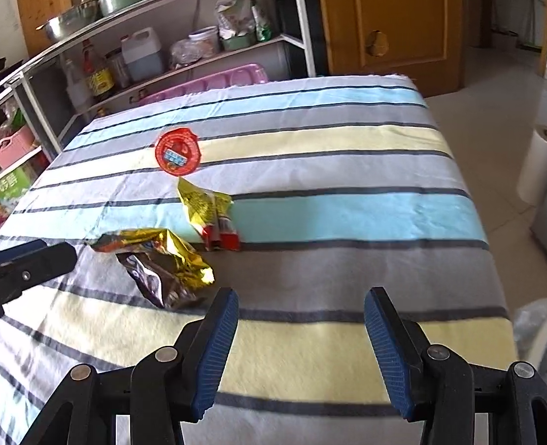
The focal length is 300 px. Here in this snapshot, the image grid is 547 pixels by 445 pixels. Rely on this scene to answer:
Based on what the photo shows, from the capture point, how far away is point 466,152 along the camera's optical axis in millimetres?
976

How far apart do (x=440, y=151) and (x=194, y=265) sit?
0.734 ft

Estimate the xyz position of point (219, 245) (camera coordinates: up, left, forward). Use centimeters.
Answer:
(-1.6, 3.8, 20.9)

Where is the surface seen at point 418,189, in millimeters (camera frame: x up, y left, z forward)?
(25, -109, 209)

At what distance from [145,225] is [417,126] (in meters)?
0.274

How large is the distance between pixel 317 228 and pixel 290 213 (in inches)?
0.99

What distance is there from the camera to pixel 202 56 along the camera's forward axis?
1096 mm

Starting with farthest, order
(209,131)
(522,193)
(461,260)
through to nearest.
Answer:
1. (522,193)
2. (209,131)
3. (461,260)

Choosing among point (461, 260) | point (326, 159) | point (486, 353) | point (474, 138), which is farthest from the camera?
point (474, 138)

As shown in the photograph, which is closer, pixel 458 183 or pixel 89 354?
pixel 89 354

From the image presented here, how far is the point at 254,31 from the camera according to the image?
1086 mm

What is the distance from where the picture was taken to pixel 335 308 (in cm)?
16.1

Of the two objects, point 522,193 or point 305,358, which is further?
point 522,193

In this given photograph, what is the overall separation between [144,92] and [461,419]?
139.8 cm

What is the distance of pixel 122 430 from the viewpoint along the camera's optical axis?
0.129m

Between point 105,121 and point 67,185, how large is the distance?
0.650 ft

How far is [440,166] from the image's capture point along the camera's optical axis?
22.2cm

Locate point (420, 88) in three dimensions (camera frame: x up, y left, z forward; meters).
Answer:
(0.664, -0.711, 1.260)

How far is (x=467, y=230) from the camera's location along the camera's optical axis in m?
0.175

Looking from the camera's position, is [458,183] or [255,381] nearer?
[255,381]

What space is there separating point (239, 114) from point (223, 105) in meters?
0.048

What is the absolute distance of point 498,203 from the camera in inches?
30.58

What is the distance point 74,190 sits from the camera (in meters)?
0.329
